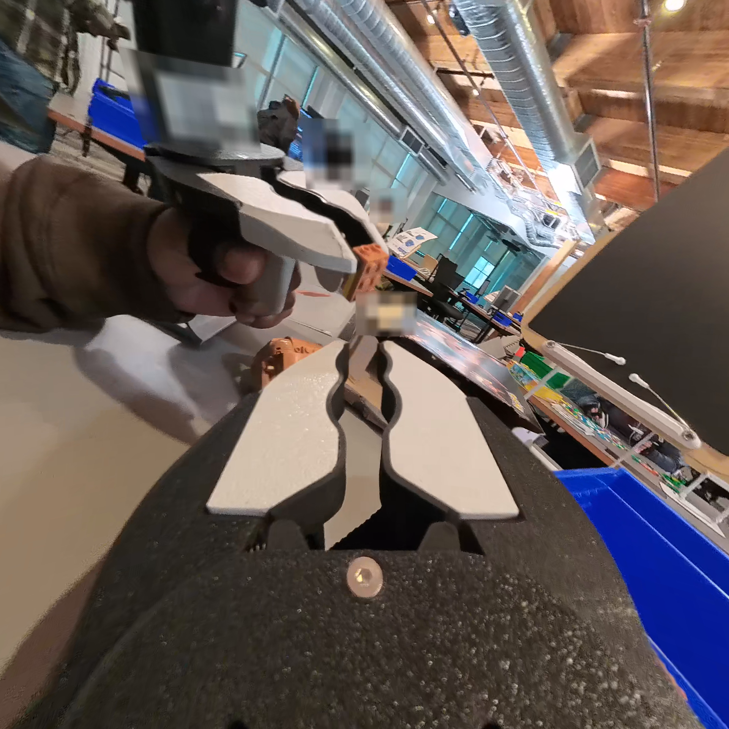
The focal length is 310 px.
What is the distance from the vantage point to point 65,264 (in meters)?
0.20

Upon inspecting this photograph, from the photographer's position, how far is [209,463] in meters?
0.07

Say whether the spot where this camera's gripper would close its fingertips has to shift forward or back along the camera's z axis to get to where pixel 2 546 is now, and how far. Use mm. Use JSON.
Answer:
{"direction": "back", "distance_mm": 19}

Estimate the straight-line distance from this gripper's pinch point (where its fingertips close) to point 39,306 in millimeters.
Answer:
228

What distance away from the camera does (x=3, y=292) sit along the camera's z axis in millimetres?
197

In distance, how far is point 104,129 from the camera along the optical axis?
1.27 metres

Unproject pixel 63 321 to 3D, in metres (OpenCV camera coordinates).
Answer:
(-0.220, -0.032, 0.224)

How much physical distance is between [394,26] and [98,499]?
221.74 inches

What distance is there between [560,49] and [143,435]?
494.2cm

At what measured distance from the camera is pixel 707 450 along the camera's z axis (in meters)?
0.37

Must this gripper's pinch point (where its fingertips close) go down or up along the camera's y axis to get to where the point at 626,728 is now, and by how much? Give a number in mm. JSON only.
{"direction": "down", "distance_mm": 53}

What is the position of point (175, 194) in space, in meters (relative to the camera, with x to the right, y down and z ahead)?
(-0.090, -0.081, 0.145)

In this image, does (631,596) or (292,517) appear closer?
(292,517)

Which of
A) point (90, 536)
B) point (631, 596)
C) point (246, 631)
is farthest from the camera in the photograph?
point (631, 596)

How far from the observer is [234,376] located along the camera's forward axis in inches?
11.20

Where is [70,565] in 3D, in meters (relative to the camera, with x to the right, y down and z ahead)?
(-0.126, 0.086, 0.131)

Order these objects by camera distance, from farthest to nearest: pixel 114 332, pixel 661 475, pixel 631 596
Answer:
pixel 661 475
pixel 631 596
pixel 114 332

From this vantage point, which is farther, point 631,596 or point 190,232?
point 631,596

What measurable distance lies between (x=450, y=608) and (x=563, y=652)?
0.051 ft

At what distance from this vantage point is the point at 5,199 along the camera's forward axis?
0.603 ft

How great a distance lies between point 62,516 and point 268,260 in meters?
0.15

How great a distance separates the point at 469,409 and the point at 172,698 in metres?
0.08

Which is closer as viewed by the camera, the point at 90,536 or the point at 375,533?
the point at 90,536

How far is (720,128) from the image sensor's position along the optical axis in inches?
121.52

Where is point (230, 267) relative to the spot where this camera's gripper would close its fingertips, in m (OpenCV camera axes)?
(-0.065, -0.039, 0.007)

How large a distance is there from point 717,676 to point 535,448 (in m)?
0.31

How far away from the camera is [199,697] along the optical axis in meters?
0.04
